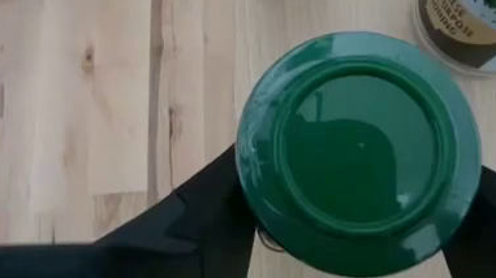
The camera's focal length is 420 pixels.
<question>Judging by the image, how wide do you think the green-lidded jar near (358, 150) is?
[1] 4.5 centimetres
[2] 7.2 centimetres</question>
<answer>1</answer>
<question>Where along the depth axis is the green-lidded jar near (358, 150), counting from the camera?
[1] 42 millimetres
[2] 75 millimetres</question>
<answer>2</answer>
